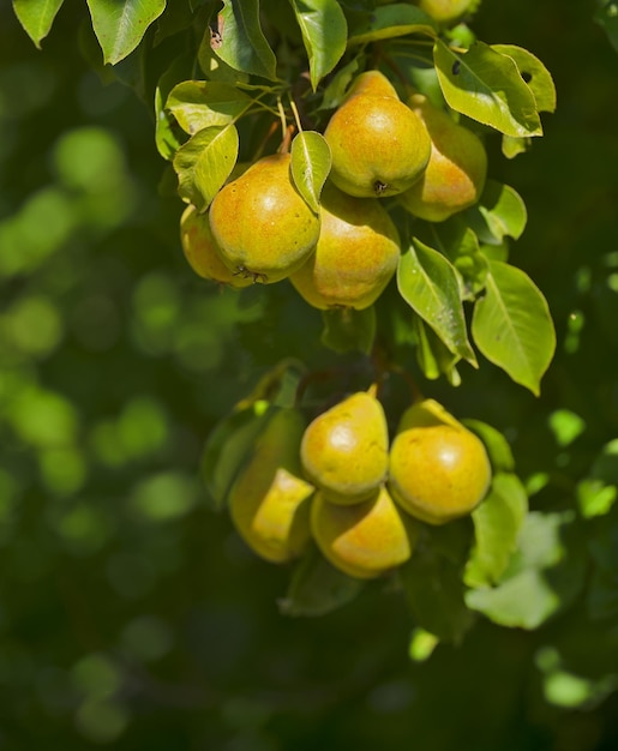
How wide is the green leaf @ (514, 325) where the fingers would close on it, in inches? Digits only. 1.7
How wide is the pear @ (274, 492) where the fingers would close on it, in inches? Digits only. 1.8
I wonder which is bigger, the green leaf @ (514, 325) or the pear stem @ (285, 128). green leaf
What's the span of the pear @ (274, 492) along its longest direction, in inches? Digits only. 3.4
